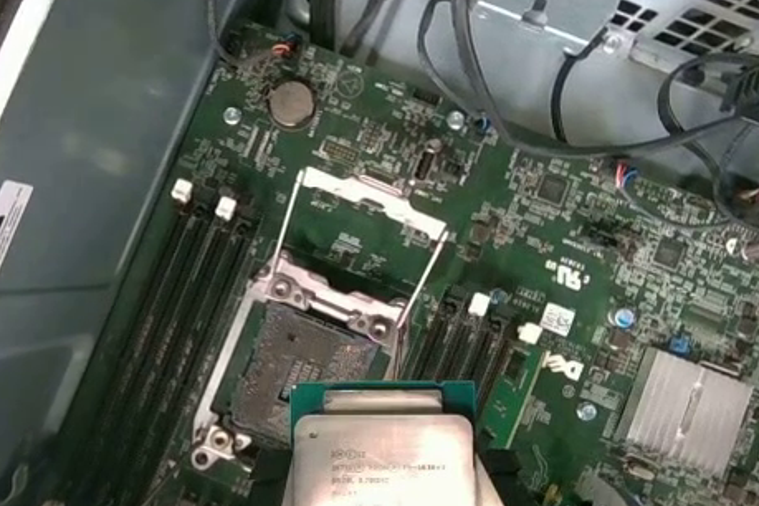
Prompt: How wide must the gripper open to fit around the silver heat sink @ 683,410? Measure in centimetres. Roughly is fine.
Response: Around 5 centimetres across.

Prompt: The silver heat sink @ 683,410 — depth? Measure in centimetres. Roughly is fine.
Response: About 28 centimetres.

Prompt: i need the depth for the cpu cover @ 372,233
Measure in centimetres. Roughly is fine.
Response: That's 29 centimetres.

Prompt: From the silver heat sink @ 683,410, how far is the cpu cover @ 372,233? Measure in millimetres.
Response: Somewhere around 152 millimetres.

